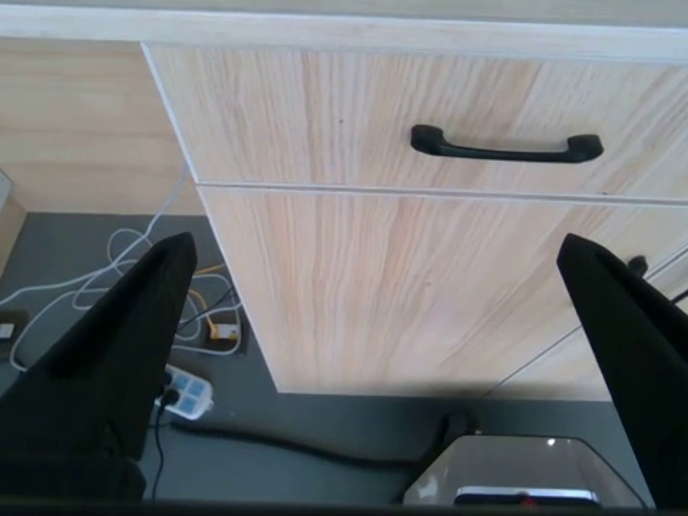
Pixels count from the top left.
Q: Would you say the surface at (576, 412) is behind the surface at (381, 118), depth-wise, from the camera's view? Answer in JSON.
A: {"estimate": true}
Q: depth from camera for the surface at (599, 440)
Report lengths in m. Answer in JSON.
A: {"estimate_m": 0.985}
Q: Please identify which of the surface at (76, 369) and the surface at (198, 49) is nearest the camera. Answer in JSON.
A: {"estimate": "surface at (76, 369)"}
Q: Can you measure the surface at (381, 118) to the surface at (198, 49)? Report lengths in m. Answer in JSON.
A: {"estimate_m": 0.115}
